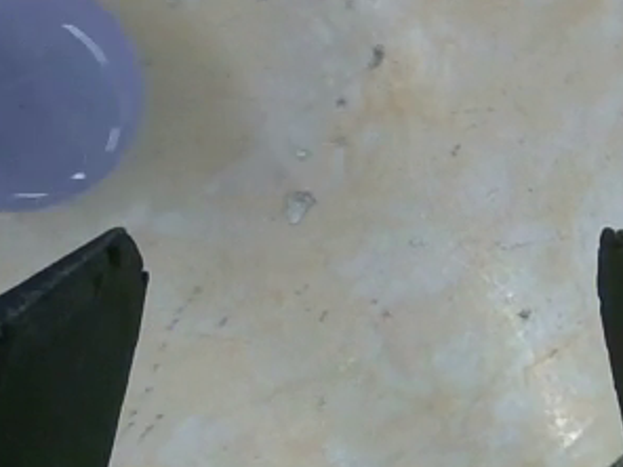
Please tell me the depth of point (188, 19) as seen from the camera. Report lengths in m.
0.186 m

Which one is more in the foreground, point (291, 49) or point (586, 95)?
point (291, 49)

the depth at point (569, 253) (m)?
0.259 m

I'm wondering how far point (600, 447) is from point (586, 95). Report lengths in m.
0.135 m

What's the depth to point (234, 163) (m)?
0.203 m

